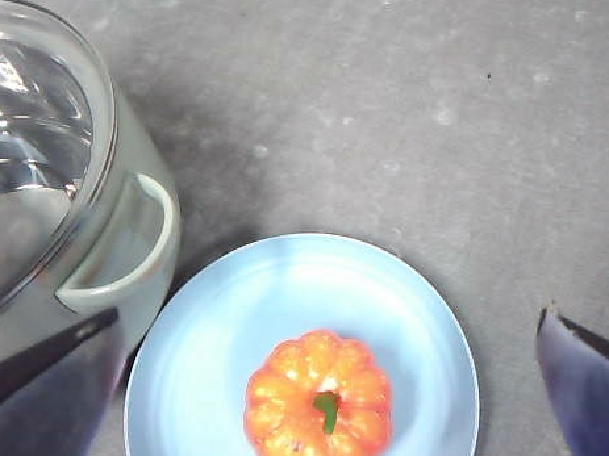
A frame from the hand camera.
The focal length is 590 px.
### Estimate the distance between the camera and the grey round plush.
I'd need a view that shows the grey round plush, and this one doesn't.

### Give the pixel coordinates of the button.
I don't see a button.

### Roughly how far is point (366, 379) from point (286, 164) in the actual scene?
19.4 cm

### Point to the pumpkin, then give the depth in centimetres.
(316, 408), 30.3 cm

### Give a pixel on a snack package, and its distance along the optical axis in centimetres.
No snack package in view, so I can't say.

